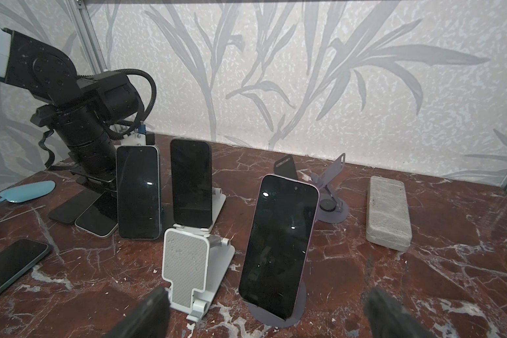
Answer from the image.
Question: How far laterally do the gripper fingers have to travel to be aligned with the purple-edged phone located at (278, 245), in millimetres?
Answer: Right 12 millimetres.

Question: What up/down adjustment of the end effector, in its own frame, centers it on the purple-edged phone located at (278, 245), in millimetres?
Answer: Down 98 millimetres.

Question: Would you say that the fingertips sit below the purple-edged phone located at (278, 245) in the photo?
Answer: Yes.

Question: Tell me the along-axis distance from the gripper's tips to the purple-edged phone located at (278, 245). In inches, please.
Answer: 5 inches.

